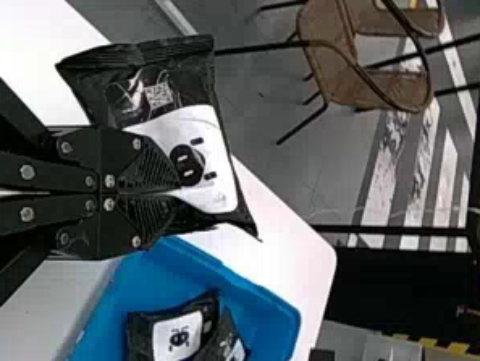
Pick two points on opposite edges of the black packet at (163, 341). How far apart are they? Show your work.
Physical size ≈ 11.5 cm
Opposite edges: (129, 351), (216, 328)
Size in pixels = sqrt((216 - 129)^2 + (351 - 328)^2) = 90 px
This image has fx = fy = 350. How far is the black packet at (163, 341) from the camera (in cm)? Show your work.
Distance = focal length * physical size / size in pixels = 350 * 11.5 / 90 = 44.7 cm
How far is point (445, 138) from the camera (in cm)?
429.8
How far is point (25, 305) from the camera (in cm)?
35.5
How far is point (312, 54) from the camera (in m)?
1.373
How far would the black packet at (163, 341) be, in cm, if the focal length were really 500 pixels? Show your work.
Distance = focal length * physical size / size in pixels = 500 * 11.5 / 90 = 63.9 cm
